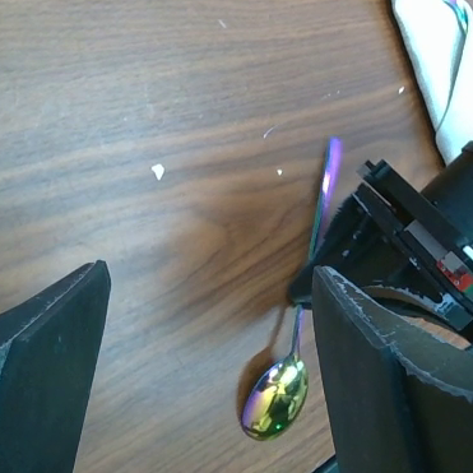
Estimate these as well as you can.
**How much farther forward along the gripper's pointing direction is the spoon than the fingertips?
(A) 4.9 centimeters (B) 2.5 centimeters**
B

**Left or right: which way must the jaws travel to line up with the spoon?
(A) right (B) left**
A

